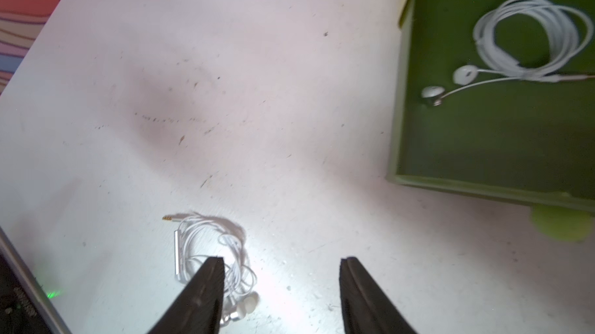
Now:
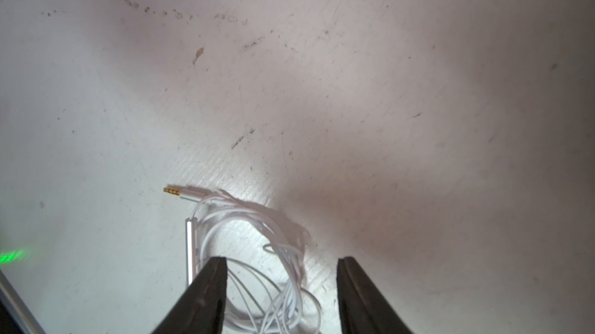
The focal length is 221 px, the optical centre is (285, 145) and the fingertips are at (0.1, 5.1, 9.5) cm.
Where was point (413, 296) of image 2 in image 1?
[302, 255]
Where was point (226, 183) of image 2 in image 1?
[198, 208]
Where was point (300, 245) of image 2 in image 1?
[241, 238]
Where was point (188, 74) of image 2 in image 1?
[176, 150]
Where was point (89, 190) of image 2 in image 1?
[116, 228]
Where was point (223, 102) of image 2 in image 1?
[195, 163]
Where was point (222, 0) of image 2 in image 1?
[193, 111]
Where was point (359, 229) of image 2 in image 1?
[270, 222]
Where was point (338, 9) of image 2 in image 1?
[248, 110]
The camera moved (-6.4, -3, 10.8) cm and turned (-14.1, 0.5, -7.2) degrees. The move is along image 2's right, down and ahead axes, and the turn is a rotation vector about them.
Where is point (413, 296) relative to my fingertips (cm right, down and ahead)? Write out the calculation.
Same point in image 1: (302, 255)
Lens distortion: small
Without the rotation = (302, 255) rotated by (14.1, -0.5, 7.2) degrees = (289, 195)
Shift in x = 289 − 413 = -124 px
Pixels from centre = 289 − 285 = 4 px
Depth = (focal length × move right − pixels from centre × move ahead) / shift = (221 × (-6.4) − 4 × 10.8) / (-124) = (-1414.4 − 43.2) / (-124) = -1457.6 / (-124) = 11.8 cm
Right of the camera ≈ 6.9 cm
Down from the camera ≈ 7.6 cm
From the fingertips = (right, down, depth) − fingertips = (6.9, 7.6, 11.8) − (0.1, 5.1, 9.5) = (6.8, 2.5, 2.3) cm
Is that point where the fingertips would close? no
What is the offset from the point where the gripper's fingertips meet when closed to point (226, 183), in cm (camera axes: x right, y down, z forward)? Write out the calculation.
Same point in image 1: (198, 208)
Lens distortion: small
Without the rotation = (198, 208) rotated by (14.1, -0.5, 7.2) degrees = (195, 141)
Shift in y = 141 − 183 = -42 px
Pixels from centre = 141 − 145 = -4 px
Depth = (focal length × move down − pixels from centre × move ahead) / shift = (221 × (-3) − (-4) × 10.8) / (-42) = (-663 − (-43.2)) / (-42) = -619.8 / (-42) = 14.8 cm
Right of the camera ≈ -4.0 cm
Down from the camera ≈ 2.4 cm
From the fingertips = (right, down, depth) − fingertips = (-4.0, 2.4, 14.8) − (0.1, 5.1, 9.5) = (-4.1, -2.7, 5.3) cm
Is that point where the fingertips would close? no
